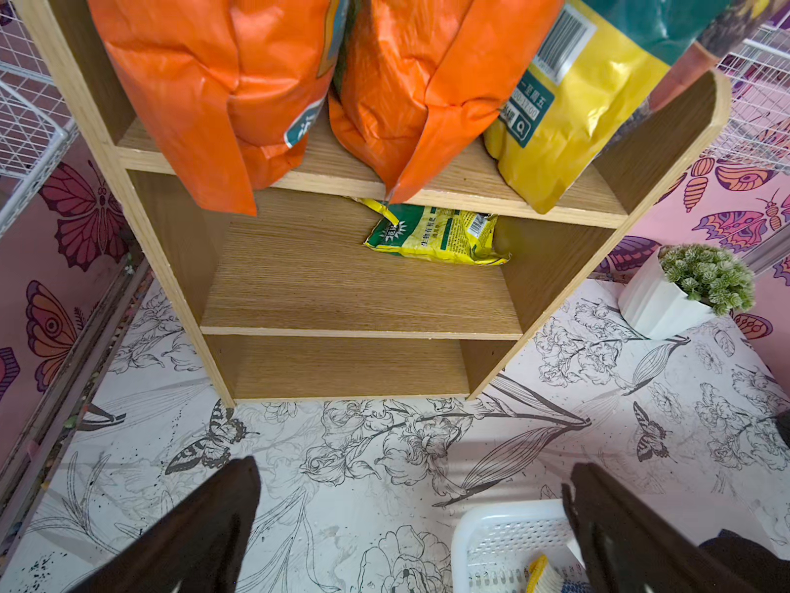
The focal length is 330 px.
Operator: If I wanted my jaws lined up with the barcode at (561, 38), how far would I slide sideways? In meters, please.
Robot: right 0.071 m
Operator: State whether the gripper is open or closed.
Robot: Open
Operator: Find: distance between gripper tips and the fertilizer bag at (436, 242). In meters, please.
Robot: 0.269 m
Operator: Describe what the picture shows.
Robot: A wooden shelf unit holding orange, yellow and green packages stands on a surface with a black-and-white floral and butterfly pattern, with a white basket and a small potted plant nearby and two dark gripper fingers in the foreground.
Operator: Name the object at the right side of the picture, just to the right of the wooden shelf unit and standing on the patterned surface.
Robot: A small potted plant
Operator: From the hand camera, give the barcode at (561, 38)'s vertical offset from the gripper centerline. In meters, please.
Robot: up 0.118 m
